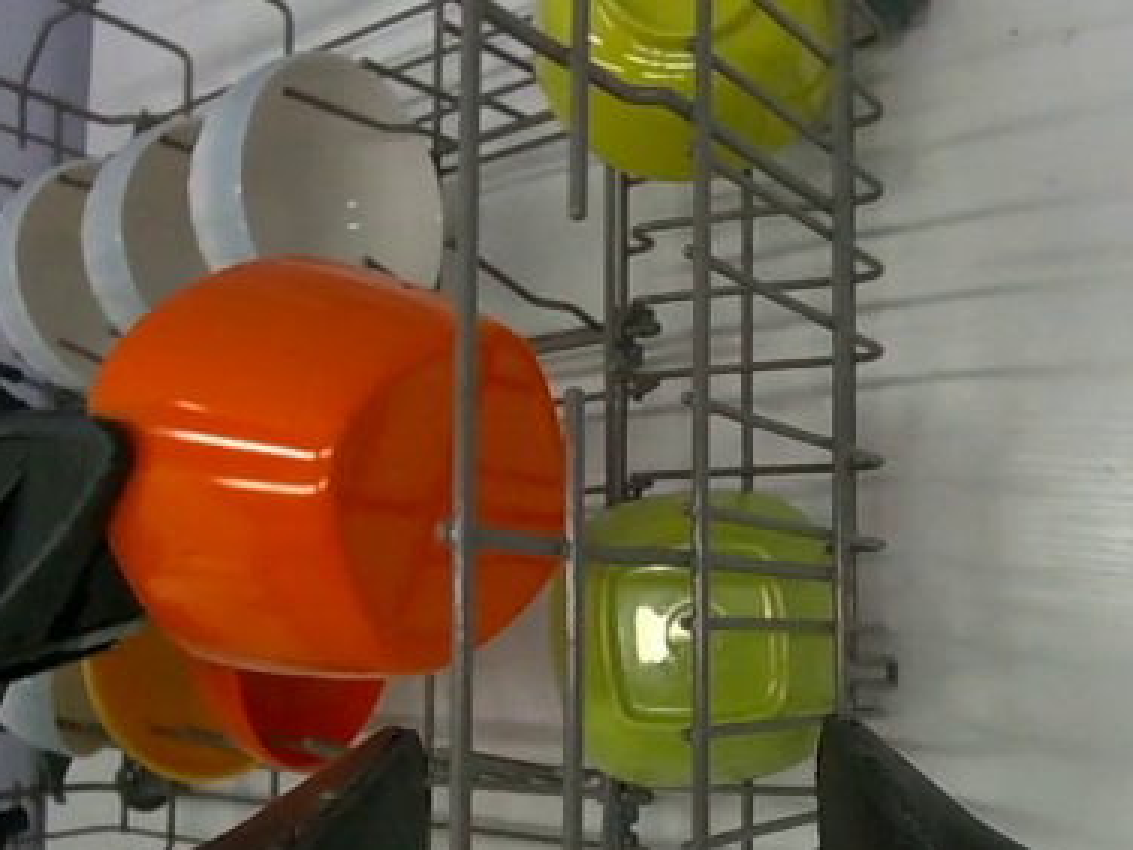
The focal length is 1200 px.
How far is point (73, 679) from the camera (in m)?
0.509
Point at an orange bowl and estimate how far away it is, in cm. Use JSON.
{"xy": [284, 396], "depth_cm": 28.4}
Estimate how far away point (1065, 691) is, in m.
0.412
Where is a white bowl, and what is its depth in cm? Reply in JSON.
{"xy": [290, 179], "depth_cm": 45.9}
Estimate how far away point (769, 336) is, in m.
0.469
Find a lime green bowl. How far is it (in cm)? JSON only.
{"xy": [640, 646], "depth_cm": 37.4}
